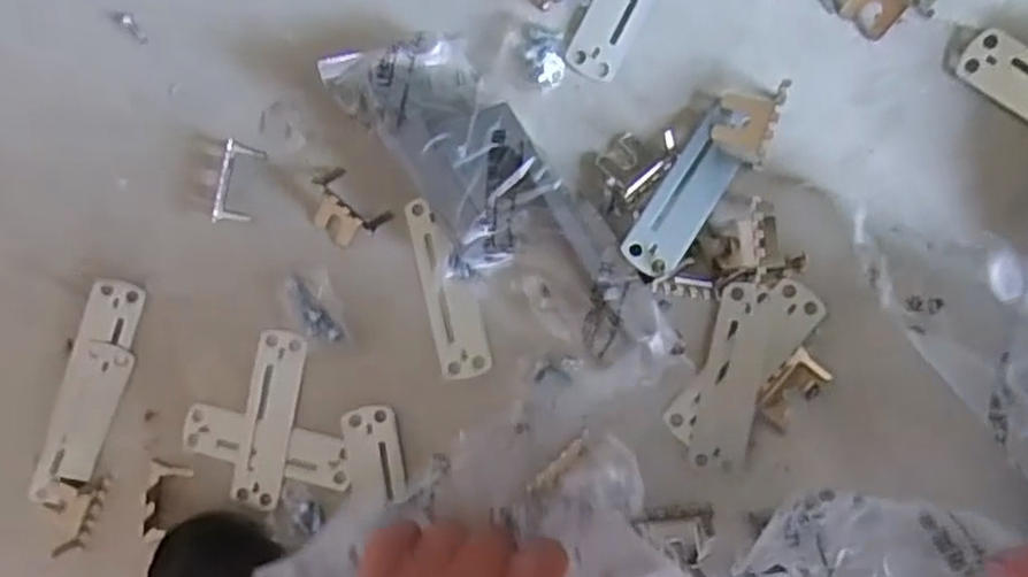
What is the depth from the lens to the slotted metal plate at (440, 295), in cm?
43.8
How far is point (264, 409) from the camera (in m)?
0.45
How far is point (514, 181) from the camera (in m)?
0.40
